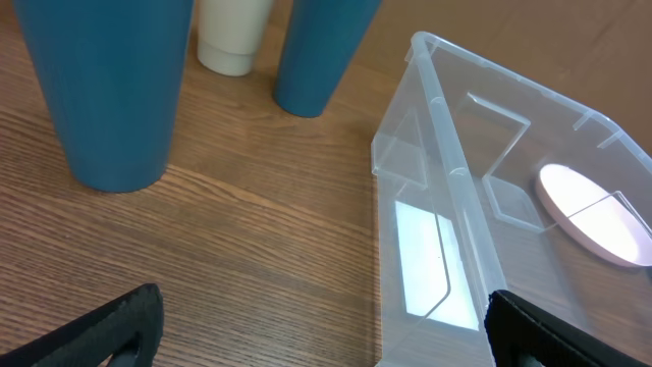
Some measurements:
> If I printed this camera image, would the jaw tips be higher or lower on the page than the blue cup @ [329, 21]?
In the camera image, the jaw tips appear lower than the blue cup @ [329, 21].
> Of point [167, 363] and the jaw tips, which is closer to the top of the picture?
The jaw tips are nearer the top of the picture than point [167, 363].
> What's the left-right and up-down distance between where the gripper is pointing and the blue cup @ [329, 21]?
Go 0.002 m to the right and 0.073 m up.
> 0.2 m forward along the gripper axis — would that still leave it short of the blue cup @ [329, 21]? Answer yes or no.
Yes
